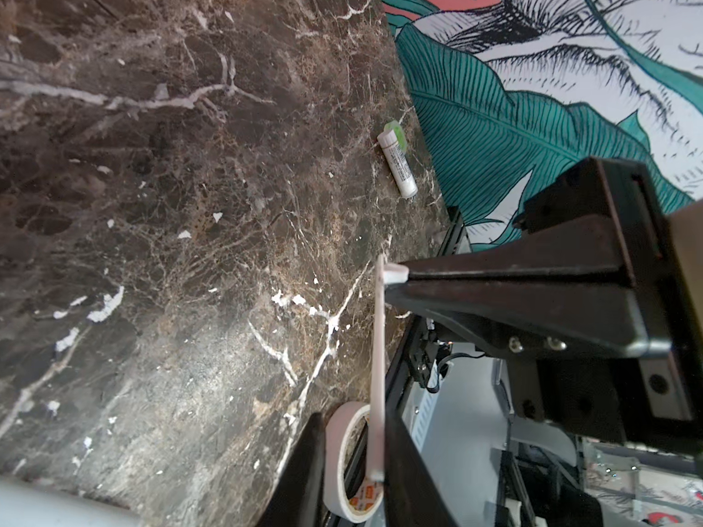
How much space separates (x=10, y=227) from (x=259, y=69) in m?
0.212

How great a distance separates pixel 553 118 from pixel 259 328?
59.2 cm

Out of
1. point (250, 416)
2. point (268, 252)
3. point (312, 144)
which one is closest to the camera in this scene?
point (250, 416)

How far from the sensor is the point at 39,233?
15.1 centimetres

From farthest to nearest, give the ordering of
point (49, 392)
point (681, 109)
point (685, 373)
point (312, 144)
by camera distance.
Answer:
point (681, 109)
point (312, 144)
point (49, 392)
point (685, 373)

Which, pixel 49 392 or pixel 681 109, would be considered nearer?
pixel 49 392

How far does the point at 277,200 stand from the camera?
0.275 meters

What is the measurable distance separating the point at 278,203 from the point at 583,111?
0.550 m

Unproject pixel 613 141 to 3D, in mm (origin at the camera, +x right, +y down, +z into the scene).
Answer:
(445, -194, 516)

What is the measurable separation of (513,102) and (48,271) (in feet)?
2.158

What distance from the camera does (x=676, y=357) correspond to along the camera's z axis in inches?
4.06

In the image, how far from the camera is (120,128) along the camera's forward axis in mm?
182

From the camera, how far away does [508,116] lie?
564 millimetres

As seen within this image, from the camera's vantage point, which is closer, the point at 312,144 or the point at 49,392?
the point at 49,392

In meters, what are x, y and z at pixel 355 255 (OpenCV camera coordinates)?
(0.004, -0.009, 0.361)

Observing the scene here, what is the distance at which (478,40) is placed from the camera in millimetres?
524

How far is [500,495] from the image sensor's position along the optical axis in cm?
70.6

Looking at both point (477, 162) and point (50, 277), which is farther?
point (477, 162)

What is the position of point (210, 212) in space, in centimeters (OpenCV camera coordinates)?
(-10.3, -3.5, 22.3)

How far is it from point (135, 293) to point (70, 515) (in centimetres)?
9.7

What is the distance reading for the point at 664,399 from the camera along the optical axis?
0.105 meters

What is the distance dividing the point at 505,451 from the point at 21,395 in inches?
34.69

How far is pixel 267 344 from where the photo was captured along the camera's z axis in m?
0.253
